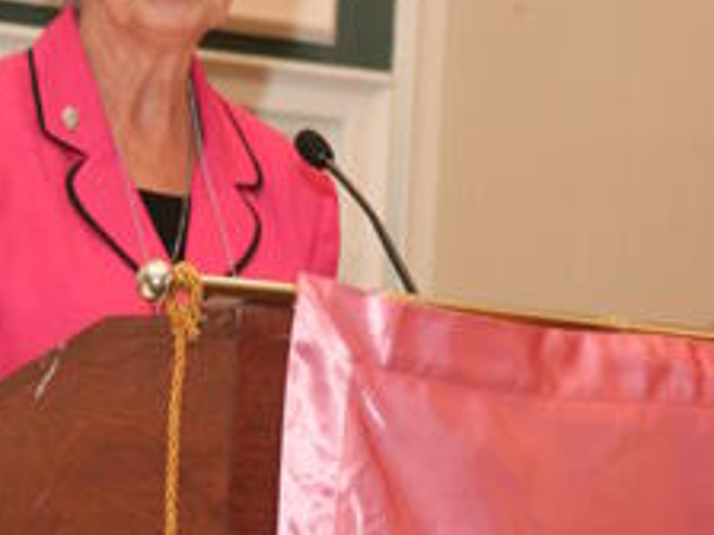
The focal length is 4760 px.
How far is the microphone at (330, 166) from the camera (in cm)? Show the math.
Edges: (297, 131), (417, 287)
Real size parallel to the image plane: about 19.8 cm
Apparent size = sqrt((417 - 297)^2 + (287 - 131)^2) = 197 px
Depth = focal length * real size / apparent size = 4760 * 19.8 / 197 = 478.4 cm
